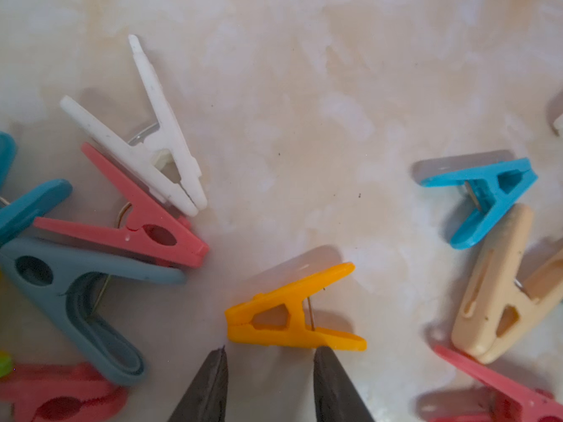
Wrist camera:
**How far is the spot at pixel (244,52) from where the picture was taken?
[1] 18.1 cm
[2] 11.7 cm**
[2] 11.7 cm

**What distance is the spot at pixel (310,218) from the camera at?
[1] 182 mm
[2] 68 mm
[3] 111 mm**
[3] 111 mm

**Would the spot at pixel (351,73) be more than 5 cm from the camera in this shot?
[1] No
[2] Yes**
[2] Yes

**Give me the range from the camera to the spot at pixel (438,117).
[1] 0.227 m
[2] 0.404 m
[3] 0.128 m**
[3] 0.128 m

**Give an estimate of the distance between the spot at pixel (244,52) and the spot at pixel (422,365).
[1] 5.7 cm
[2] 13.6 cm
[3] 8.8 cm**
[2] 13.6 cm

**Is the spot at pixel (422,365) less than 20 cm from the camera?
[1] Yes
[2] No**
[1] Yes

